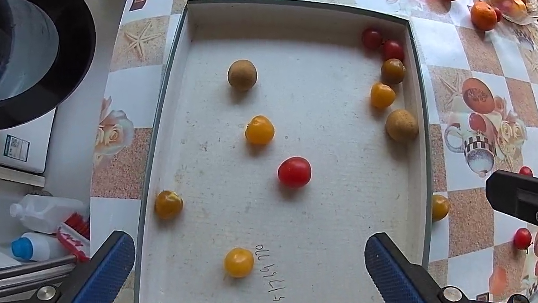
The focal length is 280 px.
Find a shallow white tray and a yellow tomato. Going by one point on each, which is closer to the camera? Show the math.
Shallow white tray: at (174, 69), depth ≈ 22.2 cm
Yellow tomato: at (238, 262), depth ≈ 18.7 cm
Compare the depths: 18.7 < 22.2
Closer: yellow tomato
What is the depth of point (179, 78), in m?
0.237
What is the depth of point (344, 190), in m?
0.209
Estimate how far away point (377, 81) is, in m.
0.230
